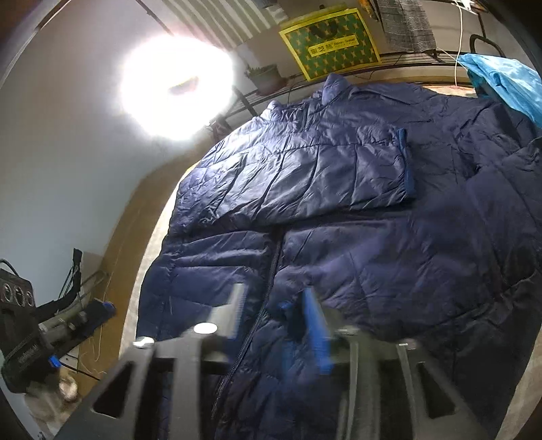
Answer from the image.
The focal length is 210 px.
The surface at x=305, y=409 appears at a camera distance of 128 millimetres.
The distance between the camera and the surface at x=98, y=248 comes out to 1814 millimetres.
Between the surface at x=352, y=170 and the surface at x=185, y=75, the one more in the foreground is the surface at x=352, y=170.
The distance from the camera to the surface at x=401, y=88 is 260 millimetres.
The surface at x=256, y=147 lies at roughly 392 millimetres from the camera.
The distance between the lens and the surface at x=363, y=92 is 301 millimetres.
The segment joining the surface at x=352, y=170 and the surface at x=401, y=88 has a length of 247 millimetres.
